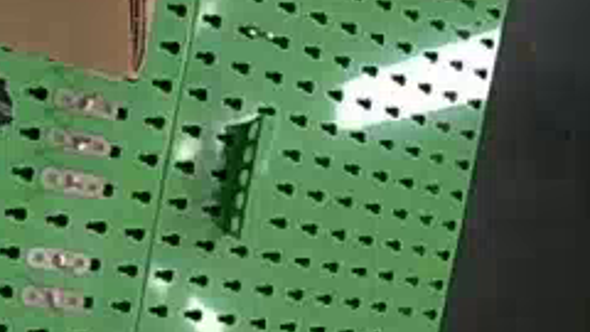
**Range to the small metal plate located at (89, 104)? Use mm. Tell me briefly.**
Roughly 665mm from the viewpoint.

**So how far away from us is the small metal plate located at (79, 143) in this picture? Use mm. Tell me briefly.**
About 664mm.

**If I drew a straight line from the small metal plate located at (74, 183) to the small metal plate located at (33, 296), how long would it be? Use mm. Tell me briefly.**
Roughly 151mm in a straight line.

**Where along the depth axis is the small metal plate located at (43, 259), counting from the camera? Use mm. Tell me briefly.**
Close to 661mm.

